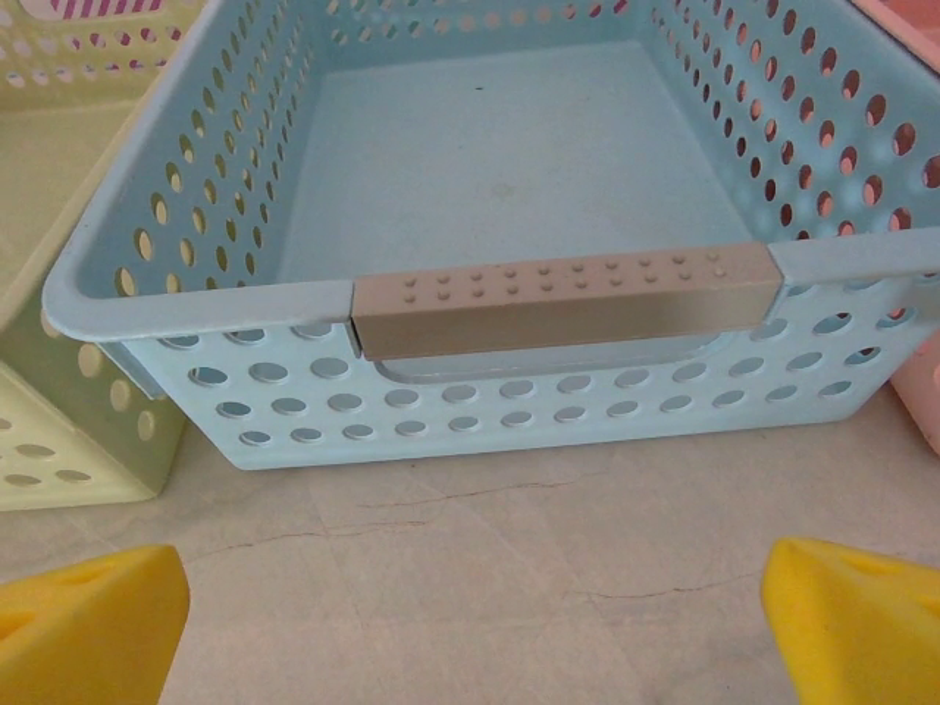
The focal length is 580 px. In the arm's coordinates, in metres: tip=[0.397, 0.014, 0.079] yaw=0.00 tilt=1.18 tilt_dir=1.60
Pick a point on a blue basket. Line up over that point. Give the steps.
Blue basket: at (320, 146)
Spot straight below the gripper: (489, 670)
Error right in the picture ≈ -0.078 m
Error up in the picture ≈ 0.237 m
Picture right, in the arm's axes = (cos(yaw), sin(yaw)) = (cos(0.00), sin(0.00)) = (1.000, 0.000)
Picture up, in the arm's axes = (-sin(yaw), cos(yaw)) = (0.000, 1.000)
Move = error right · picture right + error up · picture up = -0.078 · (1.000, 0.000) + 0.237 · (0.000, 1.000) = (-0.078, 0.237) m
Goal = tip + move = (0.397, 0.014) + (-0.078, 0.237) = (0.319, 0.251) m
Distance to move = √((-0.078)² + 0.237²) = 0.250 m
Already lined up (within 0.02 m)? 0.250 ≥ 0.02, so no
